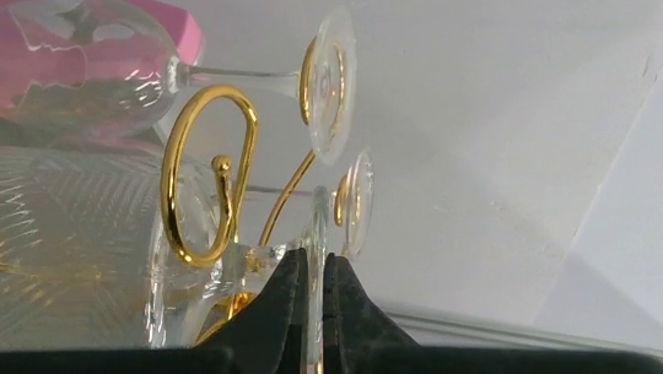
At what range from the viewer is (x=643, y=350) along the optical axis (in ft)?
3.370

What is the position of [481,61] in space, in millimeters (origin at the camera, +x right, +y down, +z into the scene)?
(154, -128, 547)

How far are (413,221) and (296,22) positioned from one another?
0.392 meters

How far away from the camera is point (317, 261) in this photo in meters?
0.133

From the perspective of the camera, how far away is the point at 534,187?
698 millimetres

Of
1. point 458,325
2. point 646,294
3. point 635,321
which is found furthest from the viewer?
point 458,325

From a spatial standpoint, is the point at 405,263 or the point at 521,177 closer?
the point at 521,177

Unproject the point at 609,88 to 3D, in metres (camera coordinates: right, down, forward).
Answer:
(0.283, -0.100, 0.542)

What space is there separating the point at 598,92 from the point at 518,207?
0.231 metres

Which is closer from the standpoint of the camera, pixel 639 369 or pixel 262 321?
pixel 639 369

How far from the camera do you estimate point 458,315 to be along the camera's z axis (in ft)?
3.570

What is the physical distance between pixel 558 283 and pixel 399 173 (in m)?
0.375

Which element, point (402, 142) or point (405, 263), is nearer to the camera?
point (402, 142)

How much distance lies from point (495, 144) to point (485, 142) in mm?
12

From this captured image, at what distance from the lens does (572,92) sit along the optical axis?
0.556 m

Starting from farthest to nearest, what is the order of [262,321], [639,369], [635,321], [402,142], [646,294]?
1. [635,321]
2. [646,294]
3. [402,142]
4. [262,321]
5. [639,369]

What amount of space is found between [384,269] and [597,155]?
0.459 meters

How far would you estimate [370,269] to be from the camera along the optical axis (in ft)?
3.270

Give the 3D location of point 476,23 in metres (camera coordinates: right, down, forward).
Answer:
(0.139, -0.156, 0.509)

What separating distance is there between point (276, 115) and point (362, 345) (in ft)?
2.031

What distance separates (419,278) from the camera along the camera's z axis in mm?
993

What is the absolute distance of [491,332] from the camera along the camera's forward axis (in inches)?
42.79

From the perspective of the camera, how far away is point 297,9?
53.6 centimetres
